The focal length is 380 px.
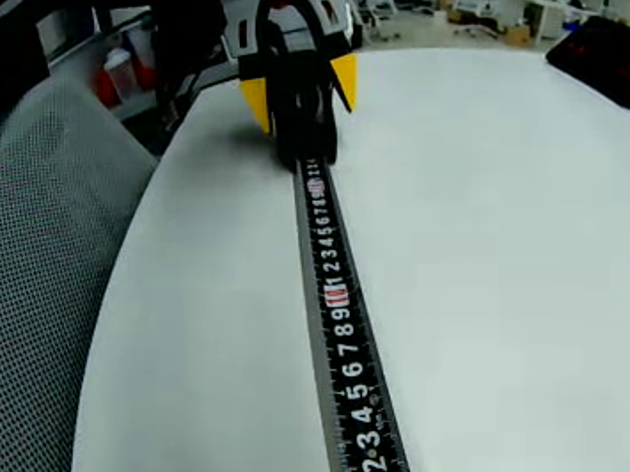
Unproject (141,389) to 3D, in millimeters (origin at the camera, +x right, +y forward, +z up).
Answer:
(-93, 168, -72)

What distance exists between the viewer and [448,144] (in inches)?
11.47

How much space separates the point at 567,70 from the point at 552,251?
0.458 m

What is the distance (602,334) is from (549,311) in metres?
0.032

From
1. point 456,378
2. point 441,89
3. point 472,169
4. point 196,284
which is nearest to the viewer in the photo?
point 456,378

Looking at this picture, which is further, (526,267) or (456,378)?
(526,267)

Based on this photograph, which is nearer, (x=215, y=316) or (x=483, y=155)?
(x=215, y=316)

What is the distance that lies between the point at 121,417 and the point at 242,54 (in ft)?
0.889

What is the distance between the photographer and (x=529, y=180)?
0.243 meters

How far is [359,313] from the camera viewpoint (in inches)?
6.69

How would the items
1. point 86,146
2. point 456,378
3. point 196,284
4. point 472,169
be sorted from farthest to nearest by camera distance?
point 86,146 > point 472,169 > point 196,284 > point 456,378

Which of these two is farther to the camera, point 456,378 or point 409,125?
point 409,125

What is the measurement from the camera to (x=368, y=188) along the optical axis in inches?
10.10

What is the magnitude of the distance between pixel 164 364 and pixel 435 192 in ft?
0.645

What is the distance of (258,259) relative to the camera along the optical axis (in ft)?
0.726

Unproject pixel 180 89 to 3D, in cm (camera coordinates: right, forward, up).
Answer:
(-43.9, 108.6, 47.6)

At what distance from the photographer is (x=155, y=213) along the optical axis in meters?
0.291

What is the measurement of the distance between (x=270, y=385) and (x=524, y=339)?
12.0 centimetres

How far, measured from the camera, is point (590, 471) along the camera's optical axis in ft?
0.319

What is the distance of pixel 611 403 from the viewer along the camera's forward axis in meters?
0.115

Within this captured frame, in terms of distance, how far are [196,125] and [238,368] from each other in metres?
0.347

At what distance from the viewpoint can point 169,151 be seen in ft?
1.259

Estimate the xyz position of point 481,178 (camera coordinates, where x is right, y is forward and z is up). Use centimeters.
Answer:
(11.7, 25.0, 4.5)
